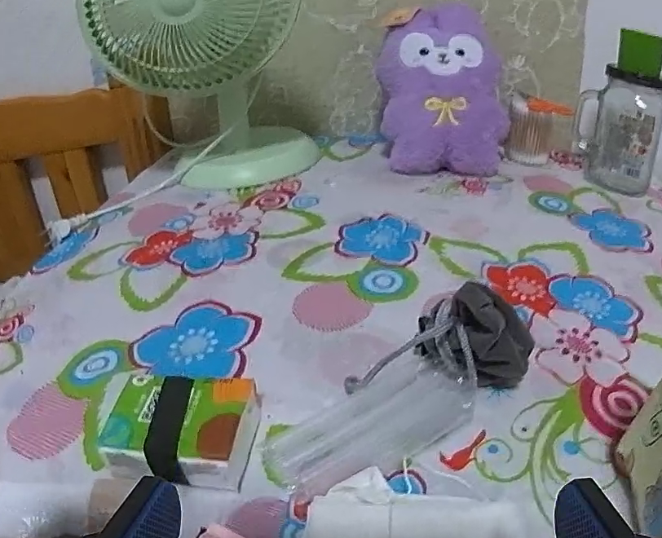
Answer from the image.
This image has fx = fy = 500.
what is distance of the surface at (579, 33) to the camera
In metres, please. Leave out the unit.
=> 0.542
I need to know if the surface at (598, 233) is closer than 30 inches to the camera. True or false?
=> True.
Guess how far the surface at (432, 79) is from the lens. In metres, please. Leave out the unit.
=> 0.506
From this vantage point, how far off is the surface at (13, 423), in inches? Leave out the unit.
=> 10.1
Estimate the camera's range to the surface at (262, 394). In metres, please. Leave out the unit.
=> 0.270
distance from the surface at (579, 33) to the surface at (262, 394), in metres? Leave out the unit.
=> 0.584
